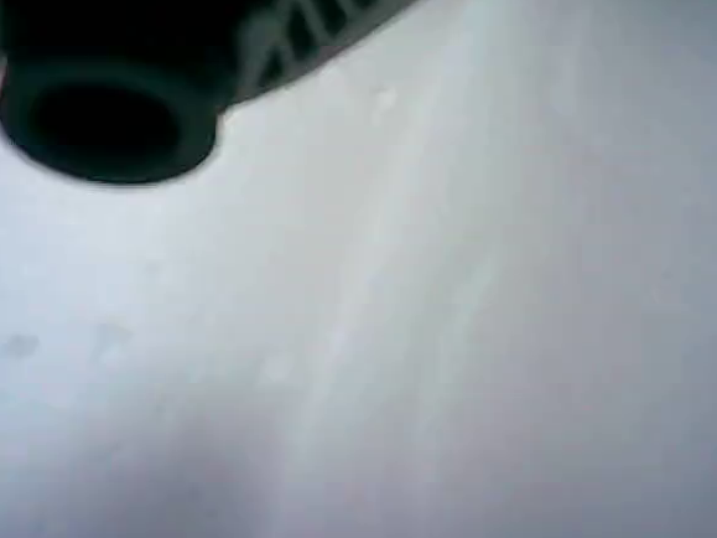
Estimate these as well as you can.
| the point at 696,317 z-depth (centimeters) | 20.5 |
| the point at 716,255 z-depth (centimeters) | 19.9 |
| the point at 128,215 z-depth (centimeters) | 20.1 |
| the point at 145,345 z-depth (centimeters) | 21.2 |
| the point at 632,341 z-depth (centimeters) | 20.8 |
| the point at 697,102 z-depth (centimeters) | 18.6 |
